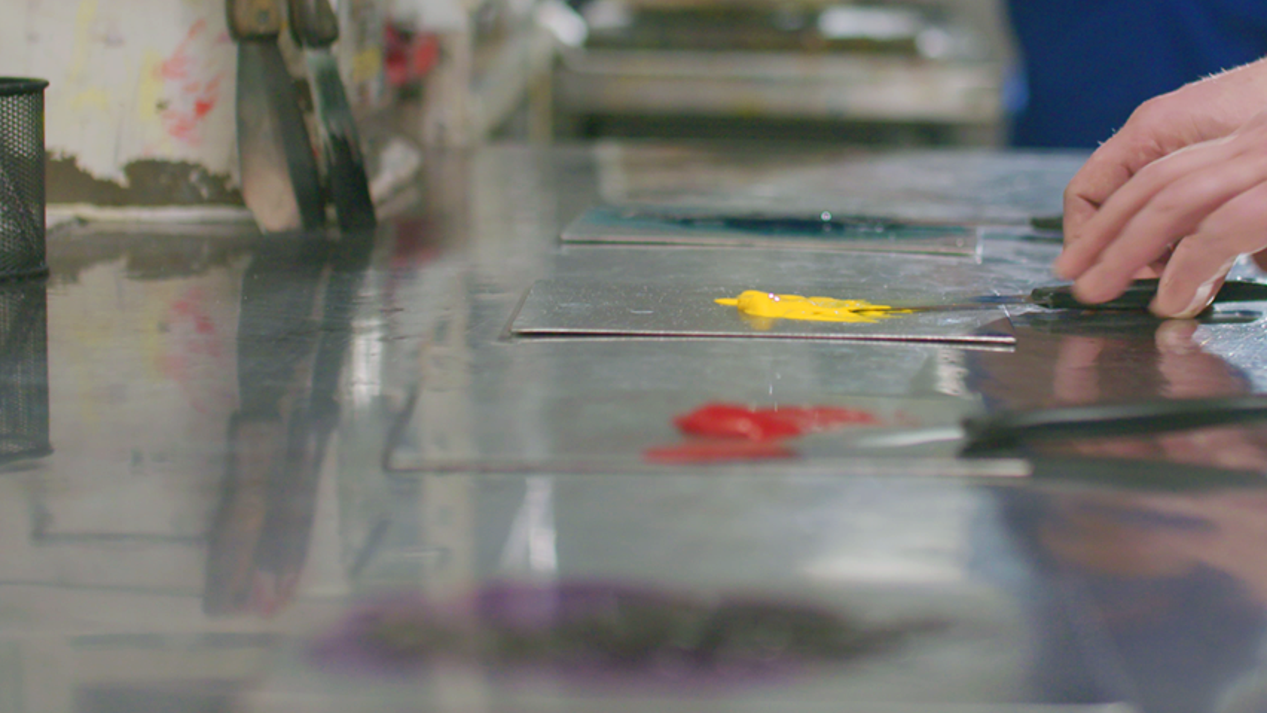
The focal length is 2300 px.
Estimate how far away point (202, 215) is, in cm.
134.6
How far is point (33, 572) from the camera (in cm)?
75.8
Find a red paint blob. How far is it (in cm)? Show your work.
Location: (766, 421)
Edges: (674, 423), (879, 420)
Span in the image = sqrt((879 - 674)^2 + (423 - 420)^2) = 205 px
Real span ≈ 7.9 cm
Distance from the camera = focal length * real span / span in the image = 2300 * 7.9 / 205 = 88.6 cm
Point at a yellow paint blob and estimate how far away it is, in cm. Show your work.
Location: (803, 308)
Edges: (717, 301), (890, 311)
Span in the image = sqrt((890 - 717)^2 + (311 - 301)^2) = 173 px
Real span ≈ 8.1 cm
Distance from the camera = focal length * real span / span in the image = 2300 * 8.1 / 173 = 107.7 cm
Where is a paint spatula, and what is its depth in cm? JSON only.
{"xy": [1044, 427], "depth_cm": 86.8}
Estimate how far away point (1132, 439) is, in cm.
88.3
